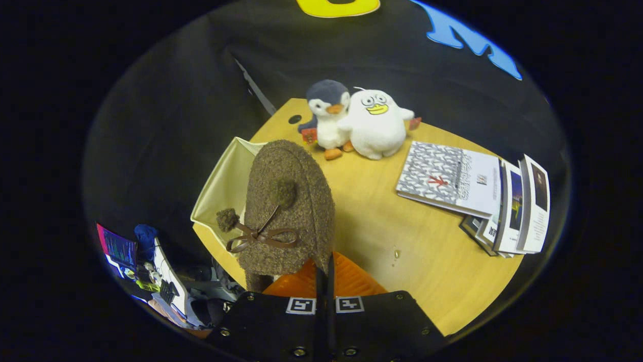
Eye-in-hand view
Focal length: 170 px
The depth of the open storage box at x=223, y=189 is 40.9 cm.
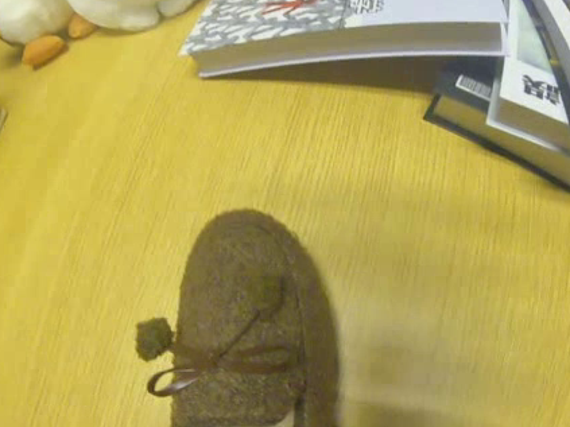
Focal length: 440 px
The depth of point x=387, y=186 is 29.3 cm.
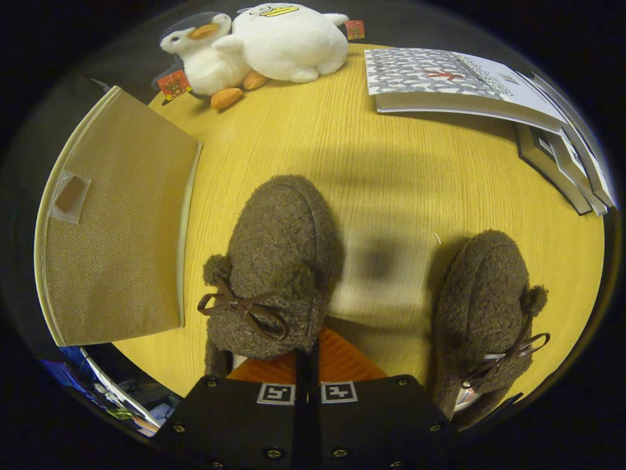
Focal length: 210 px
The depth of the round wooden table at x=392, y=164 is 18.3 cm.
